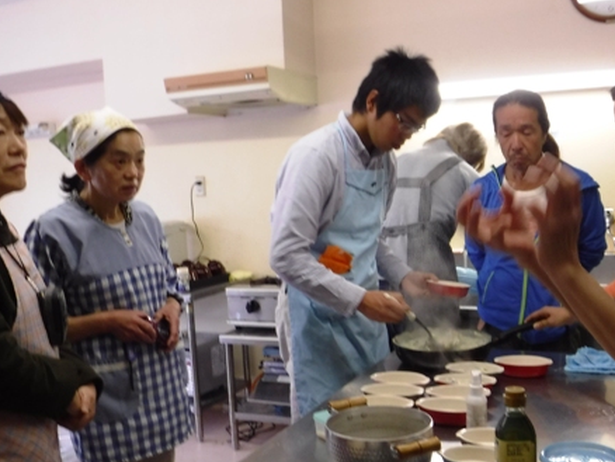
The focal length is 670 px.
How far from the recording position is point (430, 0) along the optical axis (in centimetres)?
376

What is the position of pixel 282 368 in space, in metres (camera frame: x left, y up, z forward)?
(0.14, -0.76, 3.69)

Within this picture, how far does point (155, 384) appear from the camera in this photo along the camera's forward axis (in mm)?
1853

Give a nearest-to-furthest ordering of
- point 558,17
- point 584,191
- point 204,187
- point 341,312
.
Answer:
point 341,312 → point 584,191 → point 558,17 → point 204,187

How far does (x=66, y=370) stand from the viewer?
1.47 metres

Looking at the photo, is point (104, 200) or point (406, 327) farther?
point (406, 327)

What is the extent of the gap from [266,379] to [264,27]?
77.4 inches

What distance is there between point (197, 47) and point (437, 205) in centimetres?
192

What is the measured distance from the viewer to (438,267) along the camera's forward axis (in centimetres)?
289

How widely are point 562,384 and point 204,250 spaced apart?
3.01m

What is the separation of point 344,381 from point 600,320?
115 centimetres

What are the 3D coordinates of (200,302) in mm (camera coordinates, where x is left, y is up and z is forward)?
(625, -419, 3932)

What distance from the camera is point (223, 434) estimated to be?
153 inches

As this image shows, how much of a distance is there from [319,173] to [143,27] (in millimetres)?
2691

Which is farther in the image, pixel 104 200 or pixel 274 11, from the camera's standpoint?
pixel 274 11

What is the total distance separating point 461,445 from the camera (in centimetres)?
128

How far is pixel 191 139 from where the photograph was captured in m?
4.41

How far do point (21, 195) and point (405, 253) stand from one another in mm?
3639

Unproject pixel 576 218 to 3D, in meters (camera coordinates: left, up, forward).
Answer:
(-0.36, 0.02, 0.89)

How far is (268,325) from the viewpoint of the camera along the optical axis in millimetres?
3664

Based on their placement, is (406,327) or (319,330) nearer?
(319,330)

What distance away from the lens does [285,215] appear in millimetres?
1893

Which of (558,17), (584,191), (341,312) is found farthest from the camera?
(558,17)
